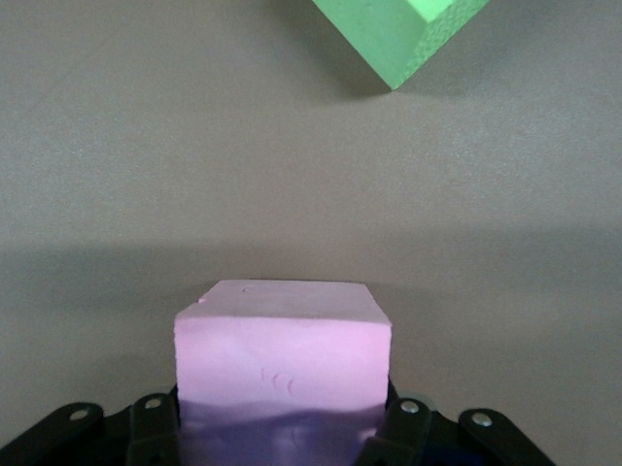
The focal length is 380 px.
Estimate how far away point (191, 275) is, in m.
0.174
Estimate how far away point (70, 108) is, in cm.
16.8
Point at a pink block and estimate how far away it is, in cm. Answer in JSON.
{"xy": [284, 359], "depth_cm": 10.7}
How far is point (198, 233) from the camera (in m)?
0.172
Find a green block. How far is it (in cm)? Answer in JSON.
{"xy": [396, 34], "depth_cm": 12.8}
